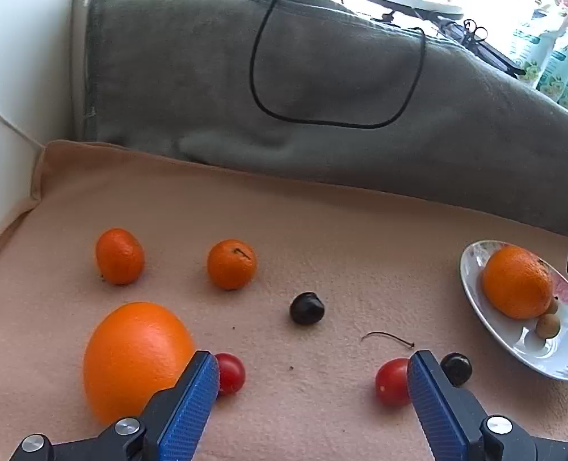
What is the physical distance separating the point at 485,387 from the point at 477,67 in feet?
1.01

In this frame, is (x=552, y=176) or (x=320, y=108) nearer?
(x=320, y=108)

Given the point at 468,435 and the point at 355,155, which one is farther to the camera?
the point at 355,155

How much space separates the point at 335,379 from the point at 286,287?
8.3cm

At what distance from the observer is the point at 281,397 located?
0.19 m

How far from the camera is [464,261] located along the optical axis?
0.29 m

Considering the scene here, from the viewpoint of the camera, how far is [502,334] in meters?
0.25

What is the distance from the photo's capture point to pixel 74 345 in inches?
7.46

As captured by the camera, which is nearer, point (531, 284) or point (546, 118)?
point (531, 284)

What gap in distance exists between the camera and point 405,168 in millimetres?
344

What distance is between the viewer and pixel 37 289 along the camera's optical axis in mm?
214

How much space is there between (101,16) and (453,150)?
38.9cm

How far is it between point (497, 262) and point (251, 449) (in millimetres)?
256

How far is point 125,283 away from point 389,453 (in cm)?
21.1

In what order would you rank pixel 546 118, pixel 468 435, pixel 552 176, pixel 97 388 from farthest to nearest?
pixel 552 176
pixel 546 118
pixel 97 388
pixel 468 435

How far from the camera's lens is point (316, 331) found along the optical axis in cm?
23.8

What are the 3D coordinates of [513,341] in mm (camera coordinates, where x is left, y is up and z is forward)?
(-201, -94, 247)

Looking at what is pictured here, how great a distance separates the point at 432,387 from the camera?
0.09m

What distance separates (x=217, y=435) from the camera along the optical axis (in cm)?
16.5

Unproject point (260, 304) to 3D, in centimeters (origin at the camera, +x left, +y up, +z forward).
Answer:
(1.7, -5.3, 24.9)

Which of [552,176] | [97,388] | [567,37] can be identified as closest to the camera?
[97,388]

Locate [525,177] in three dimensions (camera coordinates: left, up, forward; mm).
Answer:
(-298, 75, 357)

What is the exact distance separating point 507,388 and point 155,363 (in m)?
0.25
